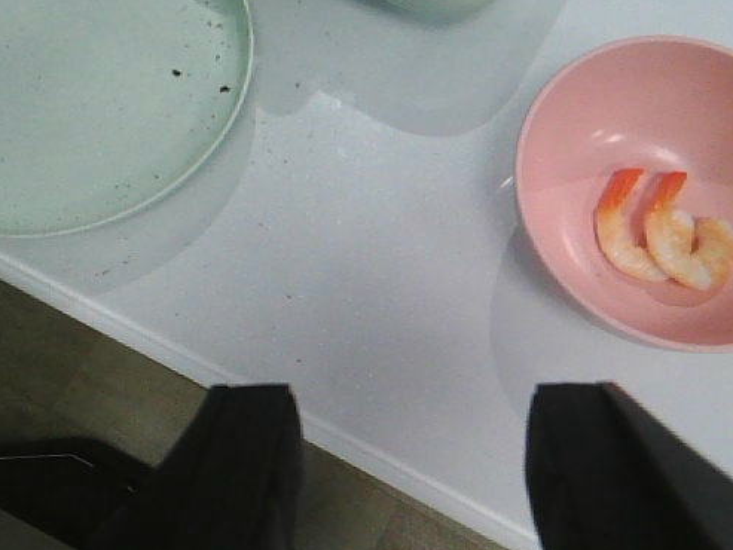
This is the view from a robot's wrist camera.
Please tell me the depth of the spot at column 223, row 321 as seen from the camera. 32.9 cm.
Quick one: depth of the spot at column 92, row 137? 34.5 cm.
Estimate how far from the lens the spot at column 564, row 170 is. 33.4 cm.
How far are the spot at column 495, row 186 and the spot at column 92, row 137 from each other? 19.1 cm.
